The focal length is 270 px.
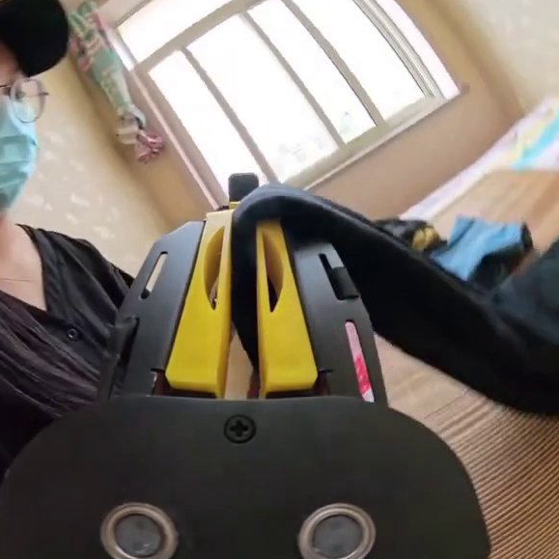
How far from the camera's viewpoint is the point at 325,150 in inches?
59.23

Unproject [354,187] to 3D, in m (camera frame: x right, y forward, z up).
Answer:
(0.429, 1.408, 0.487)

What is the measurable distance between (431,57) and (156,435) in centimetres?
210.8

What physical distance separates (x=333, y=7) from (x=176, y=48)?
3.803ft

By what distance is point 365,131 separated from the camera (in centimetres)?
144.9

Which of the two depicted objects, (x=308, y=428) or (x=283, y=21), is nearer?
(x=308, y=428)

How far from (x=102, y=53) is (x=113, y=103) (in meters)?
0.385

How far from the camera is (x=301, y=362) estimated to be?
0.230ft

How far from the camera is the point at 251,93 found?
1397mm

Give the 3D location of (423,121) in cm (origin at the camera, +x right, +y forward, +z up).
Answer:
(87.8, 127.6, 85.3)

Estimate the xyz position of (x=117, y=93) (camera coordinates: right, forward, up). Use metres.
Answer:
(-0.966, 1.150, 1.093)

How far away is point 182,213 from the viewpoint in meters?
1.537

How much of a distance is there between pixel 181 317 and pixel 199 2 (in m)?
2.280

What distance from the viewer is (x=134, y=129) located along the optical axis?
4.175 feet

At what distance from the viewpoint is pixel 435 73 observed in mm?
1278

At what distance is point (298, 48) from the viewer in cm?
129.6

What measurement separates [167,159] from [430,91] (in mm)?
1815

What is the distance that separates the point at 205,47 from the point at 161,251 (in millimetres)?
1981

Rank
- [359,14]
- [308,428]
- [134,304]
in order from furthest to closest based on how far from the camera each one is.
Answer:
[359,14], [134,304], [308,428]

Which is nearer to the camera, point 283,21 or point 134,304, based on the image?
point 134,304

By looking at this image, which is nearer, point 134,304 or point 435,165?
point 134,304

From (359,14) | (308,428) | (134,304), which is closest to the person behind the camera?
(308,428)

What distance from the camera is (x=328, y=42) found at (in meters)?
1.274
